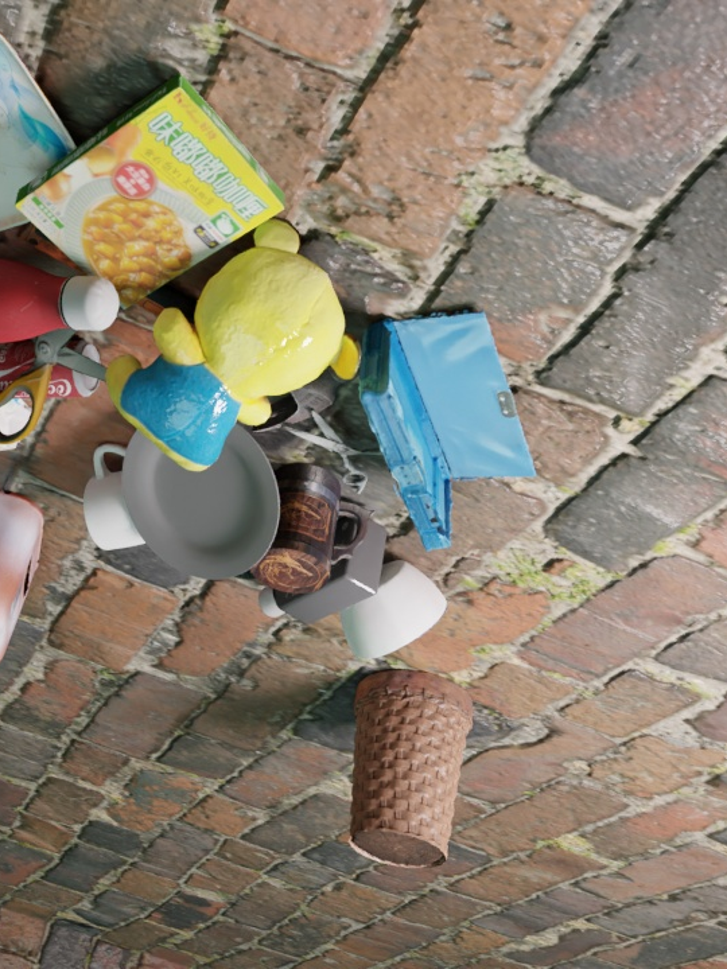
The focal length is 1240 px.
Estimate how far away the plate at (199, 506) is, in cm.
121.5
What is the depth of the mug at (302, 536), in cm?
124.9
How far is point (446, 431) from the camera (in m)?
1.052
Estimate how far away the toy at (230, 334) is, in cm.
102.7
